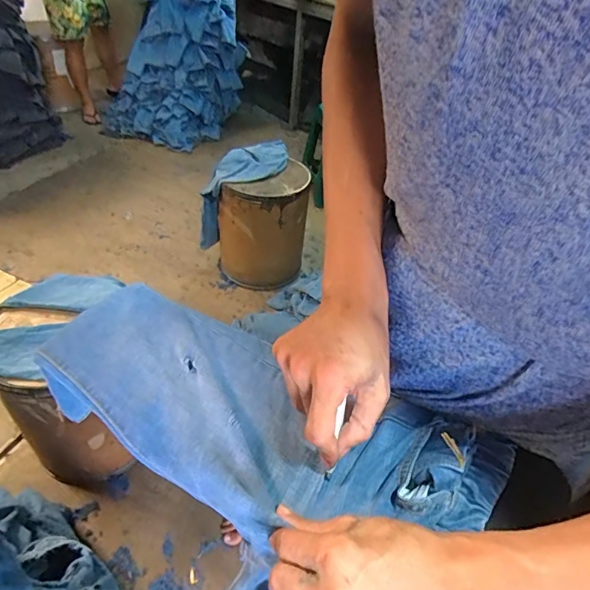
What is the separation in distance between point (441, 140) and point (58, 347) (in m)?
0.415

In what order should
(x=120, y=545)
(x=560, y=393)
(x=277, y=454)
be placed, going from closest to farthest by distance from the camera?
(x=560, y=393)
(x=277, y=454)
(x=120, y=545)

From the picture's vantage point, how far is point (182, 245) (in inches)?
87.85

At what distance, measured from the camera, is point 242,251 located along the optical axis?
1.933 m

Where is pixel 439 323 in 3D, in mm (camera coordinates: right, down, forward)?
(114, 22, 348)

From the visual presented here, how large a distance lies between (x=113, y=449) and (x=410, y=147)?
4.088 ft

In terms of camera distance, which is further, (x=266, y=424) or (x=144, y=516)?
(x=144, y=516)

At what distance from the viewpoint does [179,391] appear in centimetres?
41.6

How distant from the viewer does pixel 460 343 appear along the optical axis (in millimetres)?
340

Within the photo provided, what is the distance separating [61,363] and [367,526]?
1.099 ft

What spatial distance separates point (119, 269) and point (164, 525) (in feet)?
4.085

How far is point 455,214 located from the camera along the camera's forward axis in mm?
273

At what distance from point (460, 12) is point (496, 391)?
0.261 meters

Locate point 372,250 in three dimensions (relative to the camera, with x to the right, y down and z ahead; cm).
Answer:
(6.7, -3.8, 37.8)

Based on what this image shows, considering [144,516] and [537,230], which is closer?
[537,230]

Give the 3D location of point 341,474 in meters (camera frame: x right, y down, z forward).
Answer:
(0.039, 0.148, 0.363)

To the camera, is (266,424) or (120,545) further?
(120,545)

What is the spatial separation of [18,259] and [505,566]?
2.393 meters

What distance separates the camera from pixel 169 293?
1.957m

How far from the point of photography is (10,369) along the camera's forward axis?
986 millimetres

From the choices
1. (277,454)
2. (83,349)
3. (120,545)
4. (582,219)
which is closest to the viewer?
(582,219)

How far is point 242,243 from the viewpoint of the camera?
1.918 metres

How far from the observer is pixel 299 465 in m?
0.371
